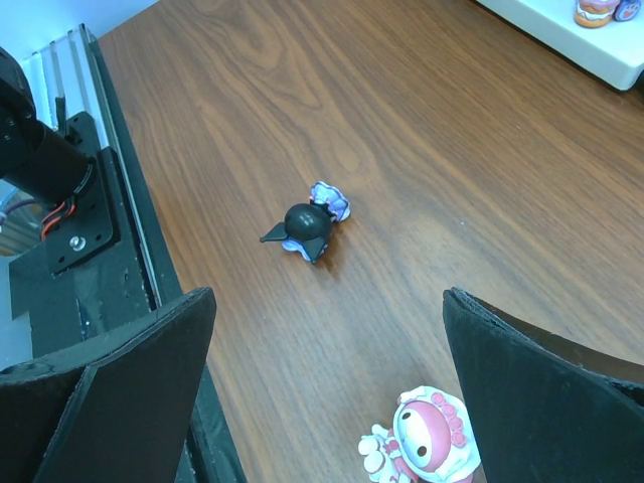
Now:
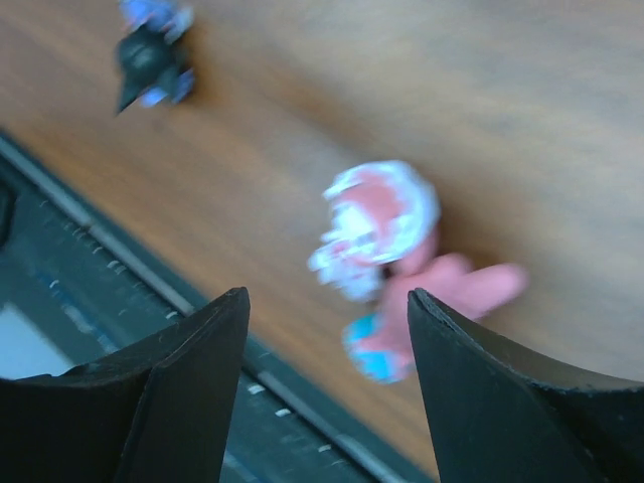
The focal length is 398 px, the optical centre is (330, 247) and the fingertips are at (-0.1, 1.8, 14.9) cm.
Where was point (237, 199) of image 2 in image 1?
[308, 352]
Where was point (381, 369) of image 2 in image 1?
out of view
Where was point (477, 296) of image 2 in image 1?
out of view
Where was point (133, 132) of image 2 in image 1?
[253, 255]
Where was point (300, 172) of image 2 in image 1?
[373, 363]
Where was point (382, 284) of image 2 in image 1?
out of view
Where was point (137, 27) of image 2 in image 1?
[321, 202]
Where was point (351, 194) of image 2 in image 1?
[421, 407]
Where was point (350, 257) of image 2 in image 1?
[397, 458]
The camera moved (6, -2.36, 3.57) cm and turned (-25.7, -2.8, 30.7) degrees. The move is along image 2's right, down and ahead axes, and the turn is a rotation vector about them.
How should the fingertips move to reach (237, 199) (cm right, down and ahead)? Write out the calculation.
Same point in image 1: (308, 352)
Lens distortion: small
Corrected for the turn = (308, 352) rotated by (25.7, 2.8, -30.7) degrees = (336, 170)
Parallax in x = 336 - 237 = 99 px
Pixels from centre = 336 - 330 = 6 px
Depth = (focal length * move right - pixels from centre * move ahead) / parallax = (398 * 6 - 6 * 3.57) / 99 = (2388 - 21.42) / 99 = 2366.58 / 99 = 23.9 cm
Right of the camera = (x - centre x) * depth / focal length = (237 - 330) * 23.9 / 398 = -5.6 cm
Down from the camera = (y - centre y) * depth / focal length = (199 - 247) * 23.9 / 398 = -2.9 cm
Offset = (right, down, depth) - fingertips = (-5.6, -2.9, 23.9) - (-0.1, 1.8, 14.9) = (-5.5, -4.7, 9.0) cm
Between the fingers? no
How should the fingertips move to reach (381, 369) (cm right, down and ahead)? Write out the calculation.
Same point in image 1: out of view, so can't triangulate
Estimated depth: about 18.7 cm
Right of the camera = (x - centre x) * depth / focal length = (381 - 330) * 18.7 / 398 = 2.4 cm
Down from the camera = (y - centre y) * depth / focal length = (369 - 247) * 18.7 / 398 = 5.7 cm
Offset = (right, down, depth) - fingertips = (2.4, 5.7, 18.7) - (-0.1, 1.8, 14.9) = (2.5, 3.9, 3.8) cm
Between the fingers? no
